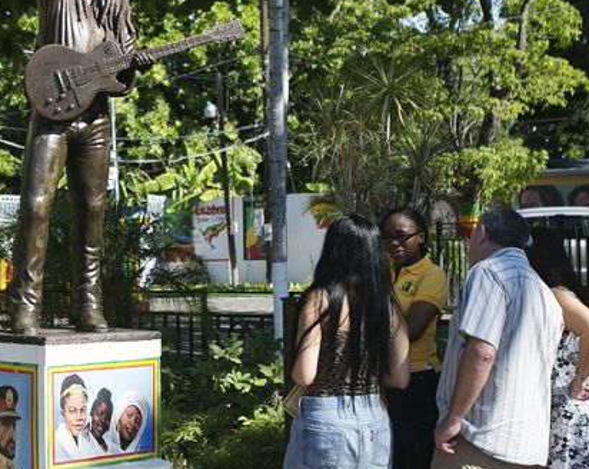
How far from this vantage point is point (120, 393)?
5.73m

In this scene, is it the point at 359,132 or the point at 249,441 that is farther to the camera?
the point at 359,132

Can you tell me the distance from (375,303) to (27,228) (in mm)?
2097

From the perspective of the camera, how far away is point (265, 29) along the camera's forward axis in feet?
94.0

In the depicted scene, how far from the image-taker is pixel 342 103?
102 ft

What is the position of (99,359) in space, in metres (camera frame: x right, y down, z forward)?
(-0.89, 0.57, 5.63)

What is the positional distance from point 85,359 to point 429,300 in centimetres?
158

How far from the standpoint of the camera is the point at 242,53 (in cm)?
3802

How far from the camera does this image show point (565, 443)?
16.4 feet

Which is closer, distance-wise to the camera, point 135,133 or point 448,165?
point 448,165

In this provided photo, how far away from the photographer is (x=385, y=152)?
29.0m

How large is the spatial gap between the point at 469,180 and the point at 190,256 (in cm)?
1781

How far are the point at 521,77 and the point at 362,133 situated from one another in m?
4.07

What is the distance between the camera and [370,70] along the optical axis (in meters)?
31.0

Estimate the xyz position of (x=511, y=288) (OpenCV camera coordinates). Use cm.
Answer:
(81, 20, 457)

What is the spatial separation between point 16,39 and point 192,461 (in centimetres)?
705

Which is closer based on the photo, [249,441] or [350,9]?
[249,441]

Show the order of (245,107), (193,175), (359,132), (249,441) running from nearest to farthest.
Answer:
(249,441) < (359,132) < (193,175) < (245,107)

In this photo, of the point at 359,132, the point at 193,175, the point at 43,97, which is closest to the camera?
the point at 43,97

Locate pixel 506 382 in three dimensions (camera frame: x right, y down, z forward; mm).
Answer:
(788, 549, 4550)

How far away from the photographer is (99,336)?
565 cm

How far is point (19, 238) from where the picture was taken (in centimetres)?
603

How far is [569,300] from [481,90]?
2555 cm
